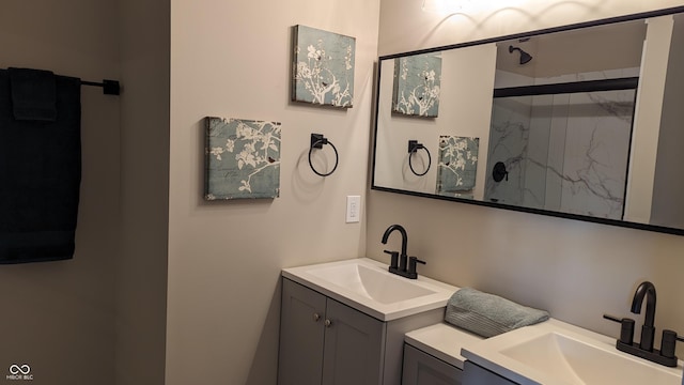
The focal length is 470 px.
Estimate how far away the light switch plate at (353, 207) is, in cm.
237.1
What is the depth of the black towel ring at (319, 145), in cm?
217.0
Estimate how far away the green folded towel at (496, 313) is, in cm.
169.8
